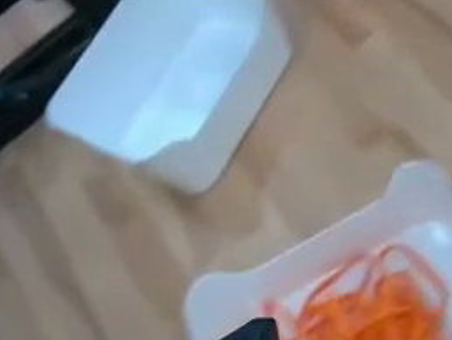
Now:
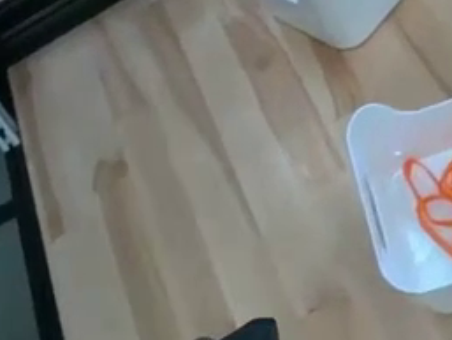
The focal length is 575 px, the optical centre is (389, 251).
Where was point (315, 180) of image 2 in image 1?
[183, 335]
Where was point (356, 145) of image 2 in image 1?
[195, 319]
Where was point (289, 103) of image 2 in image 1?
[150, 256]
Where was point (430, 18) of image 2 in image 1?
[272, 150]
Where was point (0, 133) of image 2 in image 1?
out of view
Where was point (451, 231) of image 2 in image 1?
out of view
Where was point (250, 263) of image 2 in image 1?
out of view
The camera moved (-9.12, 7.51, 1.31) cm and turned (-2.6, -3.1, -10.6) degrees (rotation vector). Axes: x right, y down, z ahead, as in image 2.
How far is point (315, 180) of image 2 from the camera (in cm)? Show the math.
Same point in image 1: (183, 335)
Lens distortion: small
With the camera's turn undone = (183, 335) rotated by (2.6, 3.1, 10.6) degrees = (209, 272)
Disparity in x = 209 - 315 = -106 px
Pixels from centre = 209 - 389 = -180 px
Depth = (focal length * move right - pixels from centre * move ahead) / disparity = (575 * (-9.12) - (-180) * 1.31) / (-106) = (-5244 - (-235.8)) / (-106) = -5008.2 / (-106) = 47.2 cm
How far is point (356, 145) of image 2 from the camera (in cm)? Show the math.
Same point in image 1: (195, 319)
Lens distortion: small
With the camera's turn undone = (195, 319) rotated by (2.6, 3.1, 10.6) degrees = (223, 259)
Disparity in x = 223 - 356 = -133 px
Pixels from centre = 223 - 389 = -166 px
Depth = (focal length * move right - pixels from centre * move ahead) / disparity = (575 * (-9.12) - (-166) * 1.31) / (-133) = (-5244 - (-217.46)) / (-133) = -5026.54 / (-133) = 37.8 cm
